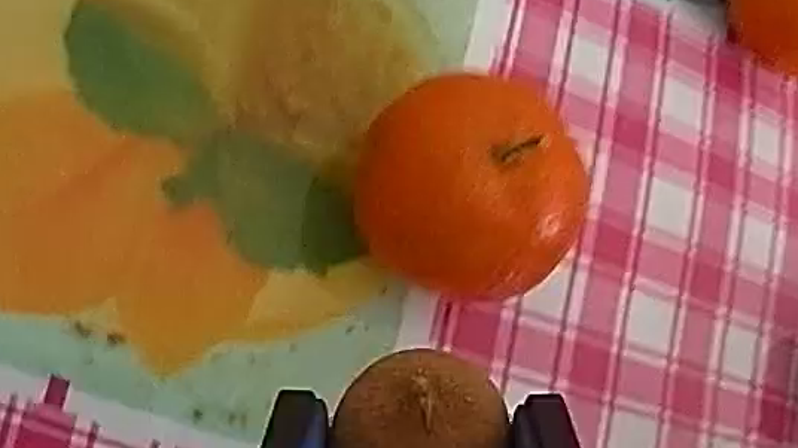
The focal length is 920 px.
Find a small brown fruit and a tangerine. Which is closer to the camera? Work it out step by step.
Small brown fruit: at (422, 421), depth ~ 11.0 cm
Tangerine: at (471, 186), depth ~ 14.3 cm
Compare the depths: 11.0 < 14.3
Closer to the camera: small brown fruit
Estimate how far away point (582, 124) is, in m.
0.19
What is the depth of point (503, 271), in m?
0.15
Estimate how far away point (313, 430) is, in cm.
10.6
